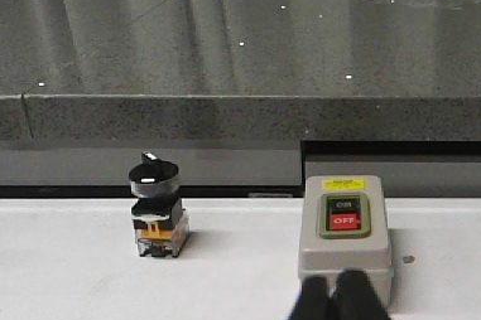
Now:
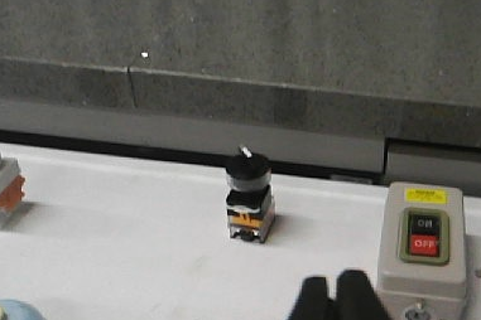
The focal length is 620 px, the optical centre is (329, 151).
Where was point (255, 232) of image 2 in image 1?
[167, 246]
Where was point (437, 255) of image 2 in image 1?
[358, 228]
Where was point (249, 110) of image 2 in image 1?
[155, 127]
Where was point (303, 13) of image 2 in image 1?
[211, 47]
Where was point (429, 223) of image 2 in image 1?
[348, 204]
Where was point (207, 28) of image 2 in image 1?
[110, 62]
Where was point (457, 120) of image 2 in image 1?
[368, 113]
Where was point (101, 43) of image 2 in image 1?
out of view
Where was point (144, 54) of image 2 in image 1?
[41, 84]
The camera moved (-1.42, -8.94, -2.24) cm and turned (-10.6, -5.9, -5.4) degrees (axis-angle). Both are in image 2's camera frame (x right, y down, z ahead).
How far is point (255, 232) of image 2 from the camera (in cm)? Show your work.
Match in image 1: (167, 246)
Lens distortion: small
Corrected for the turn = (167, 246) rotated by (10.6, 5.9, 5.4) degrees = (232, 118)
Disparity in y = 118 - 232 = -114 px
Pixels from centre = 118 - 151 = -33 px
Depth = (focal length * move down - pixels from centre * move ahead) / disparity = (620 * (-8.94) - (-33) * (-2.24)) / (-114) = (-5542.8 - 73.92) / (-114) = -5616.72 / (-114) = 49.3 cm
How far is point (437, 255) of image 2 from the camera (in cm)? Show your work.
Match in image 1: (358, 228)
Lens distortion: small
Corrected for the turn = (358, 228) rotated by (10.6, 5.9, 5.4) degrees = (420, 119)
Disparity in y = 119 - 255 = -136 px
Pixels from centre = 119 - 151 = -32 px
Depth = (focal length * move down - pixels from centre * move ahead) / disparity = (620 * (-8.94) - (-32) * (-2.24)) / (-136) = (-5542.8 - 71.68) / (-136) = -5614.48 / (-136) = 41.3 cm
